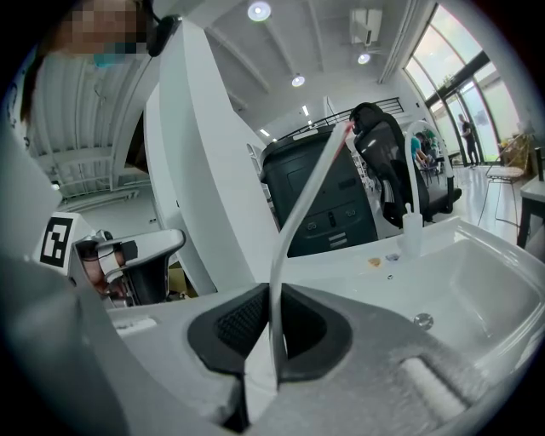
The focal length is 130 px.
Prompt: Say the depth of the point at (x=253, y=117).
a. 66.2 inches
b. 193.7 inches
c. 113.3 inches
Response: b

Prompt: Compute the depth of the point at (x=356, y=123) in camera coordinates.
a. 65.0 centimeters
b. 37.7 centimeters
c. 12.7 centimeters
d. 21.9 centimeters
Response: a

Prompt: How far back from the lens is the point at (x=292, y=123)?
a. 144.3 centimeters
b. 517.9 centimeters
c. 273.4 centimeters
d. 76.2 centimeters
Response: b

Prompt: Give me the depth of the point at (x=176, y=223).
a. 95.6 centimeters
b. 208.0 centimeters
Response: a

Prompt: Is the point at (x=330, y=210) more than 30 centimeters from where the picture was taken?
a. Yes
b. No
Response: a

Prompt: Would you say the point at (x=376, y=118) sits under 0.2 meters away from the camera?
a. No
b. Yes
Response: a

